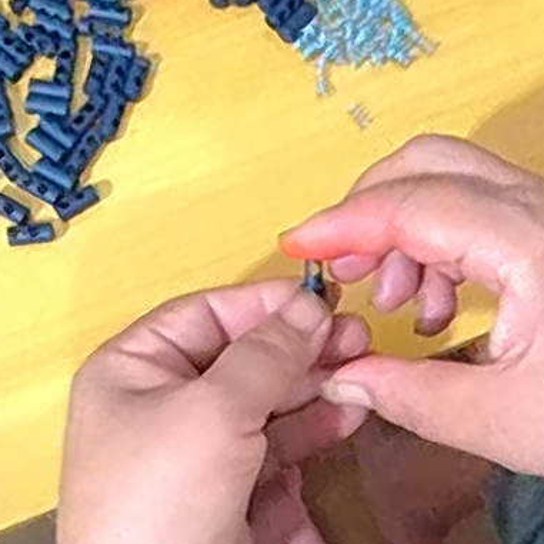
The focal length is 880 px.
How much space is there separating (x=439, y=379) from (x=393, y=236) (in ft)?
0.14

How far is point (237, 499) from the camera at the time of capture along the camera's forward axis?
22.8 cm

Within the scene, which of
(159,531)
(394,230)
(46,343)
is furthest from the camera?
(46,343)

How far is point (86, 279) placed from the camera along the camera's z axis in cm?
34.5

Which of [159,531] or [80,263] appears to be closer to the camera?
[159,531]

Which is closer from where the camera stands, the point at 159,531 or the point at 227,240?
the point at 159,531

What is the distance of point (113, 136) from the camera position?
1.185 ft

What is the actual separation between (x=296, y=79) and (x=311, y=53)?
0.01 m

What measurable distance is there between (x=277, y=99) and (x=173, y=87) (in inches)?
1.70

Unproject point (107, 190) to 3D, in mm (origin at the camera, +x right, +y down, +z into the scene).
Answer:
(-66, -32, 357)

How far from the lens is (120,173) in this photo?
1.178ft

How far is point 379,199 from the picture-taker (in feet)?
0.83

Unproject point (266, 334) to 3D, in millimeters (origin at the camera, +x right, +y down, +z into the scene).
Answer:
(-2, 18, 256)

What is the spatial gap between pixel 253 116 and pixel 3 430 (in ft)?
0.53

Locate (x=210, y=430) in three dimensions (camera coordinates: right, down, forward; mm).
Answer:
(-16, 41, 226)

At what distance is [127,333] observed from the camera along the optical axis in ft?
0.86

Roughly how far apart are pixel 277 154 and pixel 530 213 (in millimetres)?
152

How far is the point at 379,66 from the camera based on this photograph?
0.38 metres

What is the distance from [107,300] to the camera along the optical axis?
13.55 inches

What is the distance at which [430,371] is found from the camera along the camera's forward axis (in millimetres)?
246

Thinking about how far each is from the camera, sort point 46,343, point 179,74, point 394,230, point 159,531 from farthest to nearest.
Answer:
1. point 179,74
2. point 46,343
3. point 394,230
4. point 159,531

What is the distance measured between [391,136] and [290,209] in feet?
0.17

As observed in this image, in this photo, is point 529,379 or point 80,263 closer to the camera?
point 529,379
